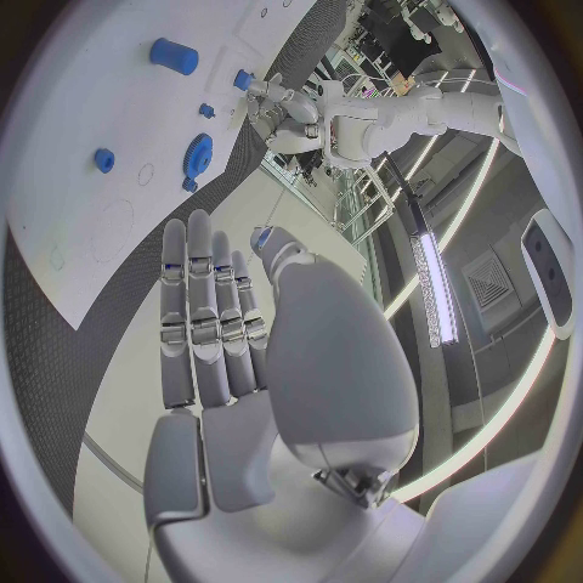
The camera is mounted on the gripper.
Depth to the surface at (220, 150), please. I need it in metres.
Roughly 0.274 metres.
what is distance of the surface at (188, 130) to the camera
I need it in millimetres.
155 millimetres.
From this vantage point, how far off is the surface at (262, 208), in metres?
Maybe 1.298 metres.
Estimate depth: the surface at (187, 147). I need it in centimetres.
Somewhere near 17.6 centimetres.
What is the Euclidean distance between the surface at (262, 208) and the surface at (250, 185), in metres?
Estimated: 0.187 metres.
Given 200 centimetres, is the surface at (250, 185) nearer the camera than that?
yes
